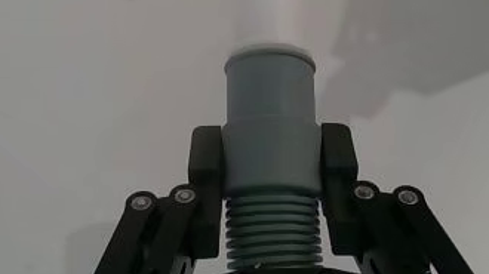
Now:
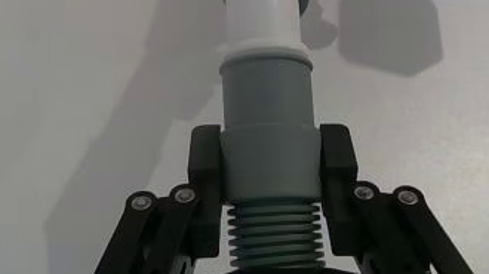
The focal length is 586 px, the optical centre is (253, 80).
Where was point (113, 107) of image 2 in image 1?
hidden
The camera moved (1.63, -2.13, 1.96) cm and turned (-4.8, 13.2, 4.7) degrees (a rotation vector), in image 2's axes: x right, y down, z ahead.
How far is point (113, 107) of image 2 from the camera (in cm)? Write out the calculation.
Match in image 1: hidden, so can't triangulate
Depth by eye ≈ 27.4 cm
